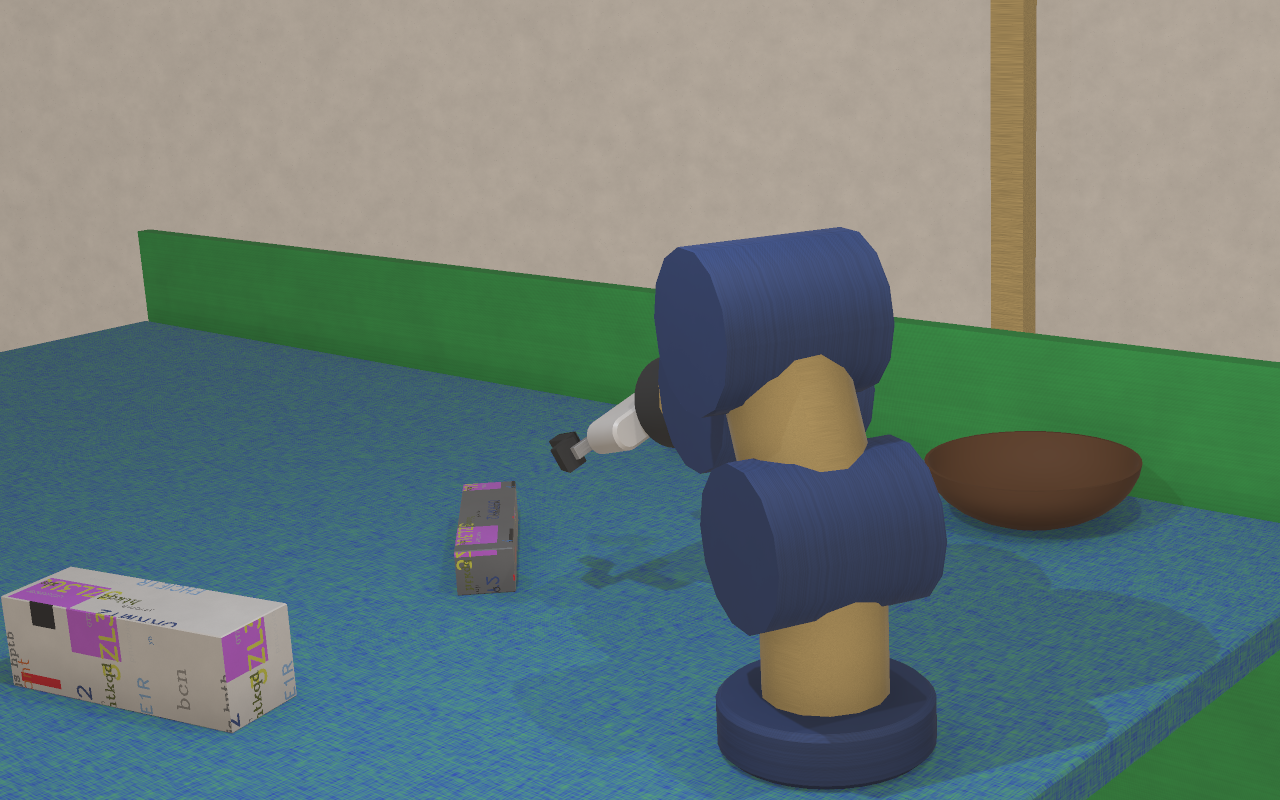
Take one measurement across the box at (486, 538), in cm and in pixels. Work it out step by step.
Real span: about 4.9 cm
Endpoints: (456, 538), (517, 538)
Span in the image = 517 - 456 = 61 px
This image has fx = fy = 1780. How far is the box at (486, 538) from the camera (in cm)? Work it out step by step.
Depth = focal length * real span / span in the image = 1780 * 4.9 / 61 = 143.0 cm
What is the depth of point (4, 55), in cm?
420.0
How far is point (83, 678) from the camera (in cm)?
121.4
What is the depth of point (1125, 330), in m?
3.77
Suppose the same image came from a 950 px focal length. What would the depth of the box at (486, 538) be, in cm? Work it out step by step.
Depth = focal length * real span / span in the image = 950 * 4.9 / 61 = 76.3 cm
